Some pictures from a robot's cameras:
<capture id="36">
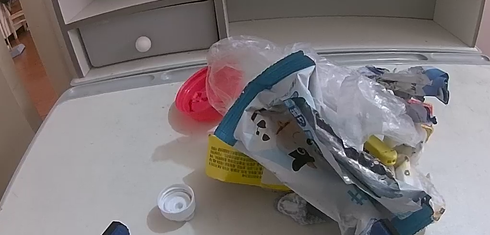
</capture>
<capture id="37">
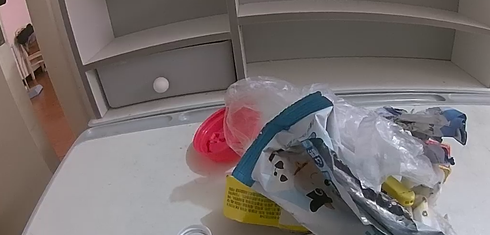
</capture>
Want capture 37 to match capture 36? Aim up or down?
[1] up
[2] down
2
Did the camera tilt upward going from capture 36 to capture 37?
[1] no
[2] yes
2
